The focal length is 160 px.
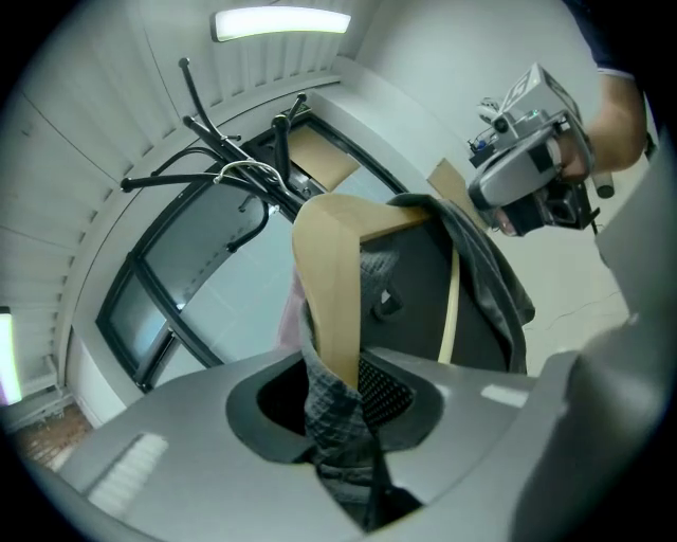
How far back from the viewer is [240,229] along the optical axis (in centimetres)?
127.6

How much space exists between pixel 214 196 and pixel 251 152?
58.0cm

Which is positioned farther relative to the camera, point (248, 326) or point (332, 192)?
point (332, 192)

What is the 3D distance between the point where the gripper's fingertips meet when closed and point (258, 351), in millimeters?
1367

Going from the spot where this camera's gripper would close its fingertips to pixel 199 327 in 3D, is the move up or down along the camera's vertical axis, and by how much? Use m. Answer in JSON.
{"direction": "down", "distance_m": 0.443}

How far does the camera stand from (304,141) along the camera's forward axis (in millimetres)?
1475

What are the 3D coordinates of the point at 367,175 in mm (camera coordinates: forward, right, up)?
(1630, 373, 1045)

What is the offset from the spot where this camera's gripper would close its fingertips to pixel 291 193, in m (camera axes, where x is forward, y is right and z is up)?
(0.133, -0.078, 0.176)

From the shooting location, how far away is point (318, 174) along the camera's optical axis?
1.46 meters

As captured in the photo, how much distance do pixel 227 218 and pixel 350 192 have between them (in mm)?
1209

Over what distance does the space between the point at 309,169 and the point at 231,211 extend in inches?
33.46

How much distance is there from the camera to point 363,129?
1394mm

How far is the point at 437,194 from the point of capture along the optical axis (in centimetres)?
146.1

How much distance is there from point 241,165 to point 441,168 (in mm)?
2070

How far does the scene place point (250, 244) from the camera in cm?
125.4

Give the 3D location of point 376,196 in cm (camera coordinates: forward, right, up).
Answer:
(161.2, 44.9, 77.6)

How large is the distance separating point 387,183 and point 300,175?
980 millimetres

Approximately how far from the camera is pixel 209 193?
124.3cm

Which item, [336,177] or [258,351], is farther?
[336,177]

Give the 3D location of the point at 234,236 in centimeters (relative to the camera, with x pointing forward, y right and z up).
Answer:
(125.3, -87.4, 27.5)

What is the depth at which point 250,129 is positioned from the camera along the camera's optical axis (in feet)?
3.98

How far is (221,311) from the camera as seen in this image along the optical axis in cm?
112.0

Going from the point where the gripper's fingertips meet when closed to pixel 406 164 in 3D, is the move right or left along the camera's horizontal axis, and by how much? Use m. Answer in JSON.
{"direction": "right", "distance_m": 0.762}

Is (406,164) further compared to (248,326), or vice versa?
(406,164)

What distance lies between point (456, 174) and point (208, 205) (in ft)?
9.00
